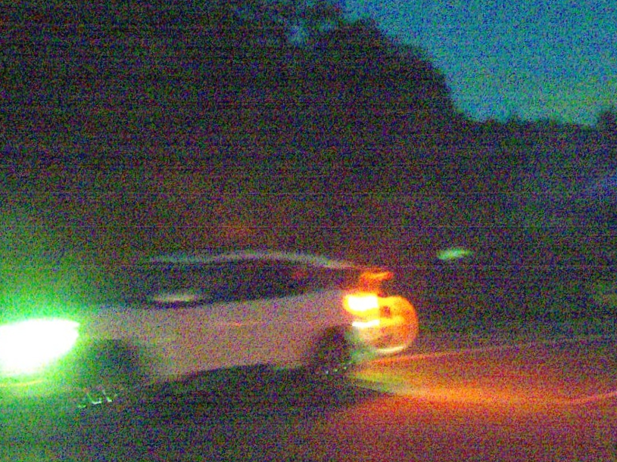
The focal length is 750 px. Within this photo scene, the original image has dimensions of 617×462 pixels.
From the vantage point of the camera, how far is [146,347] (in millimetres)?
6799

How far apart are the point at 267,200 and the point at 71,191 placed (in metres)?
6.57

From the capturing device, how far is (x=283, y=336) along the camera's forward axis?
793 centimetres

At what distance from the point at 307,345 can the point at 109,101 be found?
20474mm

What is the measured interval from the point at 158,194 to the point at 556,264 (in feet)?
51.0

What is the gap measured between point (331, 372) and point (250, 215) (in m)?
13.4

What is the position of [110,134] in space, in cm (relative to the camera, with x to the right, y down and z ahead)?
(-681, -318, 2584)

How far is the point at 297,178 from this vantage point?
82.5ft

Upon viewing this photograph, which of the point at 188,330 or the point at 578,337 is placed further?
the point at 578,337

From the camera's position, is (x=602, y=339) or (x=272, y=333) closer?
(x=272, y=333)

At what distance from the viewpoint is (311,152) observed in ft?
106

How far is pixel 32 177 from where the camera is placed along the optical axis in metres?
19.3

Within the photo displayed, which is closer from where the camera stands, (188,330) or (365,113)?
(188,330)

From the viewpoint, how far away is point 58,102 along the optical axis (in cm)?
2800

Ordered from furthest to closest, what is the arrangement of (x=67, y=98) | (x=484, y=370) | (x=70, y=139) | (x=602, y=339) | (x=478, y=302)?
(x=67, y=98), (x=70, y=139), (x=478, y=302), (x=602, y=339), (x=484, y=370)

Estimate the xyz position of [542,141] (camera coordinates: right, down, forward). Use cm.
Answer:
(1704, -621, 5539)

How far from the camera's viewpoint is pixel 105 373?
22.2ft

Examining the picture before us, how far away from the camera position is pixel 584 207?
4278 centimetres

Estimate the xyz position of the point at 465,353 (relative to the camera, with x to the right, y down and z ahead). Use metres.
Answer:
(2.66, 2.00, 12.70)

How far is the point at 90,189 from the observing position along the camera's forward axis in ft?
64.5

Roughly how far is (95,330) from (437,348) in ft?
25.7

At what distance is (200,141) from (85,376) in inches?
854

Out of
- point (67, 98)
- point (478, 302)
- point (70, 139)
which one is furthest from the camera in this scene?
point (67, 98)
